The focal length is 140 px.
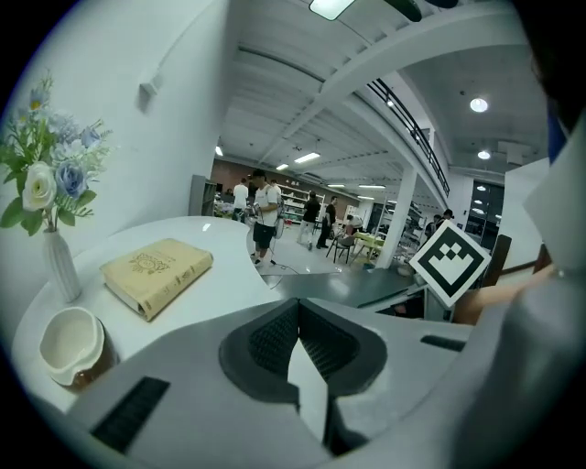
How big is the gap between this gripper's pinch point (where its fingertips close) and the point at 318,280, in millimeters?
1920

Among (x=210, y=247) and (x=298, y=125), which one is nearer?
(x=210, y=247)

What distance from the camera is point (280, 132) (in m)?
2.868

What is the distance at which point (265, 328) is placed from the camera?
66 mm

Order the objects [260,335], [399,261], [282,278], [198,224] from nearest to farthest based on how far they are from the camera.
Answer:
[260,335] < [198,224] < [282,278] < [399,261]

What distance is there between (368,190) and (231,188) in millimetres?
5023

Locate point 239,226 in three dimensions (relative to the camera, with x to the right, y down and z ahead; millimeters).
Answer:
(-344, -34, 810)

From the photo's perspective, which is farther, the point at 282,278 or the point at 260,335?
the point at 282,278

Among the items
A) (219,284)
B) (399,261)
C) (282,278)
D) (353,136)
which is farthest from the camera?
(399,261)

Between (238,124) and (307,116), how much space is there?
71.50 inches

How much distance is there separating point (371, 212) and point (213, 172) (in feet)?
19.253

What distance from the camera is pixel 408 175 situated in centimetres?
238.4

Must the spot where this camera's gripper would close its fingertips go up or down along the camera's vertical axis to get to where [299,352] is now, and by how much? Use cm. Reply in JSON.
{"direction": "down", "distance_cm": 14.0}

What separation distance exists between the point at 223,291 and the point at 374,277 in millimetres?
2742

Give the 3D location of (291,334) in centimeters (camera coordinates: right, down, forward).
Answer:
(-0.3, 7.7, 9.0)

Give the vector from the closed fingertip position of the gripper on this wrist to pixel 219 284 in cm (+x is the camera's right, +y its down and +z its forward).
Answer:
(-18.8, 7.0, 18.0)

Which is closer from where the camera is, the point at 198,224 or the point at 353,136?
the point at 198,224

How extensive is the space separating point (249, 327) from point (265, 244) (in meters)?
2.165

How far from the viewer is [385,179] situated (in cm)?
396.8

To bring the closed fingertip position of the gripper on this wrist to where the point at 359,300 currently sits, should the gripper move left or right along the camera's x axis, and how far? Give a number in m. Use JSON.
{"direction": "right", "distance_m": 0.803}

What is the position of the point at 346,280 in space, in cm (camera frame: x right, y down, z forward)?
(80.3, 76.8, 204.1)

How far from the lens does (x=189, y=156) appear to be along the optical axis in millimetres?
919

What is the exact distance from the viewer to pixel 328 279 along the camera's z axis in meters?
1.985

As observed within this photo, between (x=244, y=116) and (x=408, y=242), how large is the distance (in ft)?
16.712

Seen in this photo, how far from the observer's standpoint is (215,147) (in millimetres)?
1767

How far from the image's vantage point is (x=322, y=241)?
154.04 inches

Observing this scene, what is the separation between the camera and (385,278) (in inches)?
92.79
